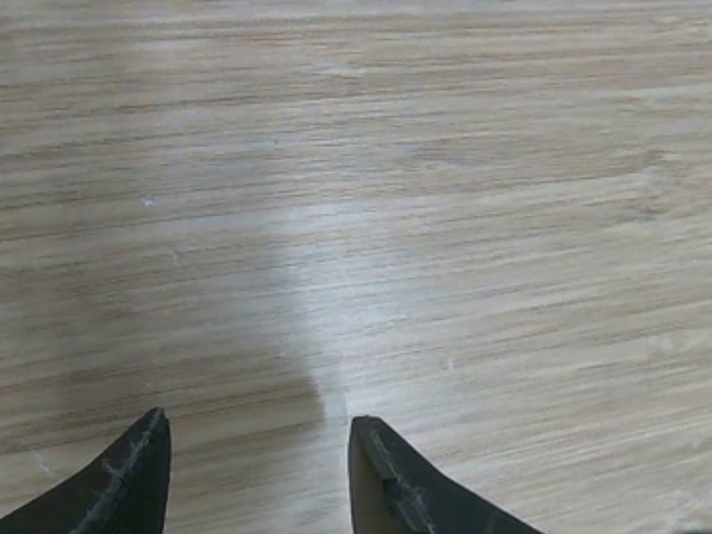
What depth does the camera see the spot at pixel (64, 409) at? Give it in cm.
14.0
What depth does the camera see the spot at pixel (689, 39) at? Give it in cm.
18.8
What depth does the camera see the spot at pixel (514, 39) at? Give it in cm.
17.0
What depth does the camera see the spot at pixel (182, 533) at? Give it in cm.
15.1
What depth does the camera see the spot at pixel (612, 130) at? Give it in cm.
18.2
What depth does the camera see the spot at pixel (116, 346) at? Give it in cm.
14.3
